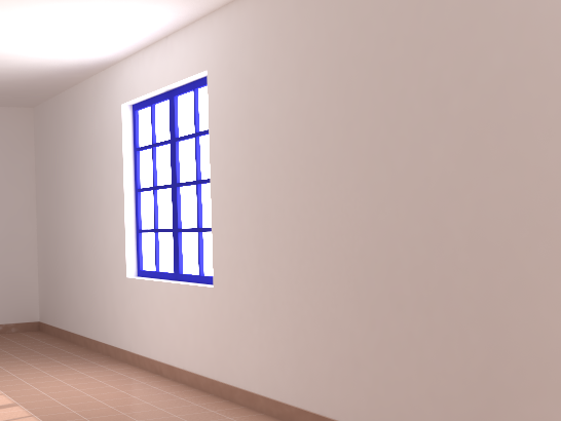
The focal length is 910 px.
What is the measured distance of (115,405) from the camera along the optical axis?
571cm

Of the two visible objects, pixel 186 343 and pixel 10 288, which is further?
pixel 10 288

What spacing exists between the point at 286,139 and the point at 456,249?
154 cm

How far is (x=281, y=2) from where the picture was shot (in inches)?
201

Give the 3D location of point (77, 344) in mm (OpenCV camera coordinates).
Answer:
(-1967, 1299, 8743)

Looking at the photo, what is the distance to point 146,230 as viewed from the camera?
24.0ft

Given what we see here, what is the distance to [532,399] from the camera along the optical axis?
347cm

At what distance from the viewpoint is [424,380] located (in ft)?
13.2

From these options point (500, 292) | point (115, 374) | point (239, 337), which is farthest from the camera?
point (115, 374)

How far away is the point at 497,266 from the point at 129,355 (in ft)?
14.6

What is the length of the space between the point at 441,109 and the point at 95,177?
16.0 feet

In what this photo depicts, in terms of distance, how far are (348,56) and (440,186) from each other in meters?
0.95

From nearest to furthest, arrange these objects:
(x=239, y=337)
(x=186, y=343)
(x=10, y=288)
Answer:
(x=239, y=337)
(x=186, y=343)
(x=10, y=288)

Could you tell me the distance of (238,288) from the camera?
18.5 feet

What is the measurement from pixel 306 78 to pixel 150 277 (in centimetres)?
293

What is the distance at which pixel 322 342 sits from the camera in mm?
4793

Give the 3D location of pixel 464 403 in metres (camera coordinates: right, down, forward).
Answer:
(0.76, 0.80, 3.81)

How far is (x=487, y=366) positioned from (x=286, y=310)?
1.65m

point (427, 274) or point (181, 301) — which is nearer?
point (427, 274)

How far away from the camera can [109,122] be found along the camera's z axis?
7.79 metres

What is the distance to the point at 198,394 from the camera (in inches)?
236

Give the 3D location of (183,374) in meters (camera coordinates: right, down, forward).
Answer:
(-0.69, 1.16, 6.43)
